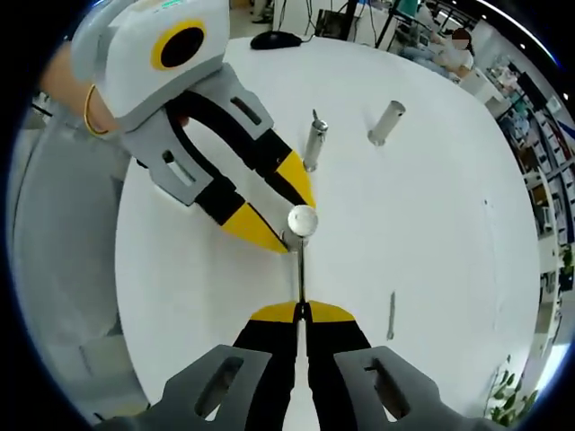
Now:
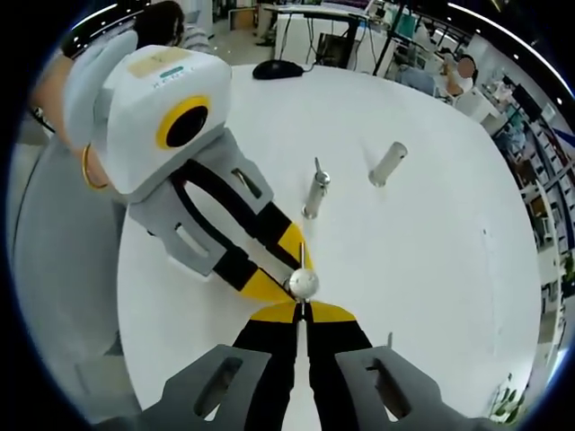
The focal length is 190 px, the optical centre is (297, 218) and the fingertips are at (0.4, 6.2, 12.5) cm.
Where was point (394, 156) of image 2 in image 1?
[392, 114]
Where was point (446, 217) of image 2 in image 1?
[447, 180]
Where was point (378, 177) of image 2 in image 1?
[377, 135]
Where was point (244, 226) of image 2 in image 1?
[242, 156]
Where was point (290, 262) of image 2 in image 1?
[289, 195]
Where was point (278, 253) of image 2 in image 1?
[277, 184]
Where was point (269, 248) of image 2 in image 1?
[267, 178]
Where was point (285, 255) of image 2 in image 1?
[283, 185]
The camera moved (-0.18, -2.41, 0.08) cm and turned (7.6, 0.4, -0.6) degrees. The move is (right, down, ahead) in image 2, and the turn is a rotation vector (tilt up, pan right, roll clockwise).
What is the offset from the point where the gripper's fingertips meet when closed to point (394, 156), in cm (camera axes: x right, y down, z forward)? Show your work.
Match in image 1: (392, 114)
Lens distortion: too large to triangulate
Depth ≈ 18.4 cm
Right of the camera ≈ 10.8 cm
Down from the camera ≈ -6.9 cm
From the fingertips = (right, down, depth) - fingertips = (10.8, -6.9, 18.4) - (0.4, 6.2, 12.5) = (10.4, -13.1, 5.9) cm
Between the fingers? no
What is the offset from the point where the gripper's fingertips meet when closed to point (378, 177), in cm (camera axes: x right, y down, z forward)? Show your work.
Match in image 1: (377, 135)
Lens distortion: too large to triangulate
Depth ≈ 22.2 cm
Right of the camera ≈ 10.3 cm
Down from the camera ≈ -5.2 cm
From the fingertips = (right, down, depth) - fingertips = (10.3, -5.2, 22.2) - (0.4, 6.2, 12.5) = (9.9, -11.4, 9.7) cm
Between the fingers? no
